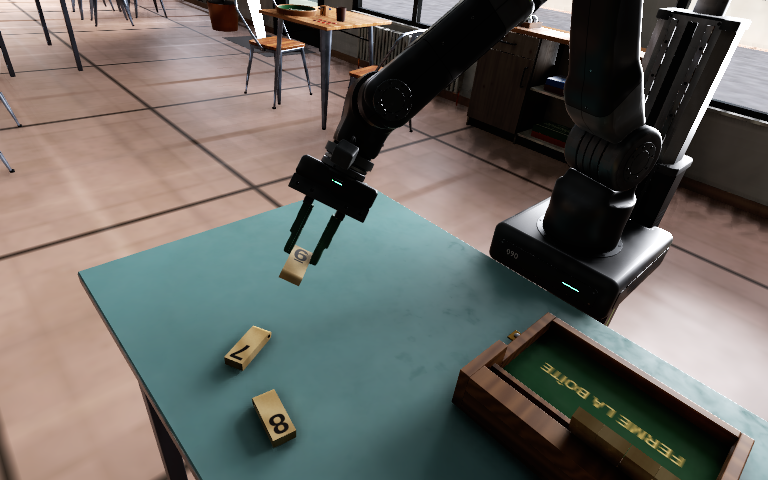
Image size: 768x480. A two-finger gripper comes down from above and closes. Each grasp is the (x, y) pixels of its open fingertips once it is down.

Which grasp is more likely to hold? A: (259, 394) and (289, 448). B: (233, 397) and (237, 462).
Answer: A

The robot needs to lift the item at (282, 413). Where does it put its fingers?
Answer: [[252, 427], [292, 409]]

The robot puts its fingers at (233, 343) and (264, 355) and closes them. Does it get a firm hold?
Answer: Yes

